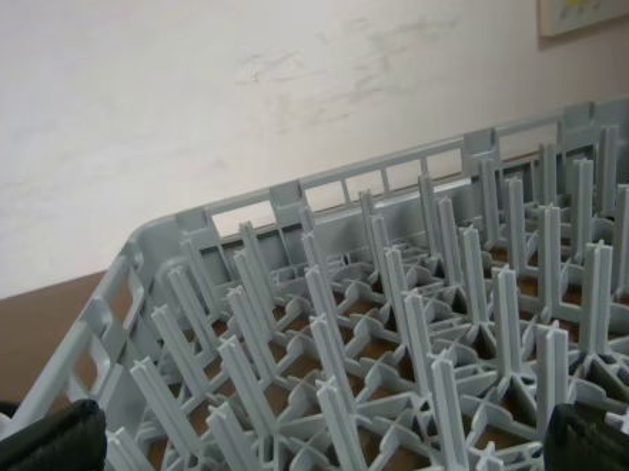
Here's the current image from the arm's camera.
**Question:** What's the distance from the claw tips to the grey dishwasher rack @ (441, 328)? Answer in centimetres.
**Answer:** 27.1 centimetres.

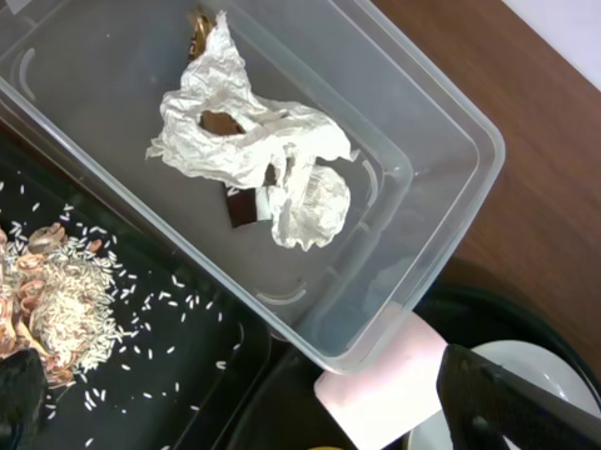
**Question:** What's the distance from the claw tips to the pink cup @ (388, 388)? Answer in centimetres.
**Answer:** 20.9 centimetres.

